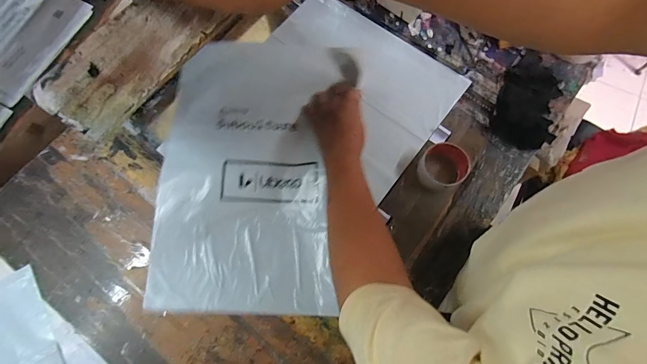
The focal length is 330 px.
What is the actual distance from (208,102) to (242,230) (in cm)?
24.9

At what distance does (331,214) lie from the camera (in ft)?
1.406

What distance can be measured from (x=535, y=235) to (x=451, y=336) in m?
0.137

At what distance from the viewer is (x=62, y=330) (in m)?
0.553

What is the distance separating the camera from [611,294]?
19.4cm

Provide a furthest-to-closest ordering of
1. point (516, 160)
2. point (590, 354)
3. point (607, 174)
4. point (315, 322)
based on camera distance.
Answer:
point (516, 160) → point (315, 322) → point (607, 174) → point (590, 354)

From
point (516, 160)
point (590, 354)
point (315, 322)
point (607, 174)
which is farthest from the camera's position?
point (516, 160)

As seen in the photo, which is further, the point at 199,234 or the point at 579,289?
the point at 199,234

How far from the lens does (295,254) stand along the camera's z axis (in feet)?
1.924

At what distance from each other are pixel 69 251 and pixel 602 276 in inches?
28.91

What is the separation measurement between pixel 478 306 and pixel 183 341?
1.509ft

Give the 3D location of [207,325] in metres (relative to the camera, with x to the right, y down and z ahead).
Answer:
(-0.193, 0.240, 0.554)

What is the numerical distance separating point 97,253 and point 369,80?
1.974ft

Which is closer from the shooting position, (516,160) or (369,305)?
(369,305)

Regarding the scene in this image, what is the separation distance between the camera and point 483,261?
1.245ft

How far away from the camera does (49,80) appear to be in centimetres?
17.3

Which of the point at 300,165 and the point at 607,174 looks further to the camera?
the point at 300,165

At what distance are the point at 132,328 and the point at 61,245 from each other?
20.3 centimetres

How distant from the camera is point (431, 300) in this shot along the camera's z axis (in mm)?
556

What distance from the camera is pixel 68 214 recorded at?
604 millimetres

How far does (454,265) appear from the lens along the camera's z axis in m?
0.578

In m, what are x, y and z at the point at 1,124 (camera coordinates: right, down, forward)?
(-1.031, -0.184, 1.062)

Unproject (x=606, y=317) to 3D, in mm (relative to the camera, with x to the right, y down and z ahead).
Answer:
(160, 77, 188)
